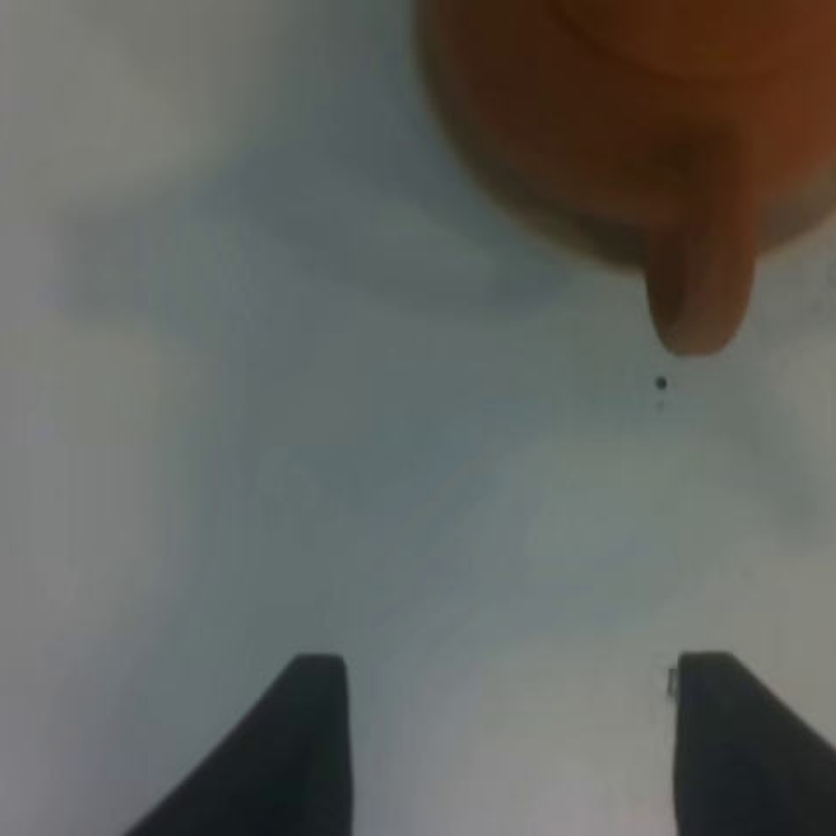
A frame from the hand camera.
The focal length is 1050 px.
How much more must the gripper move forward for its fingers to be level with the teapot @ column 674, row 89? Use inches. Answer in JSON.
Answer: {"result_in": 3.3}
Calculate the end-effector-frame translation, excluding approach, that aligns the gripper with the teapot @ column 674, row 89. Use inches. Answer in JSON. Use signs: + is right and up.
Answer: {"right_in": 1.1, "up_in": 2.3}
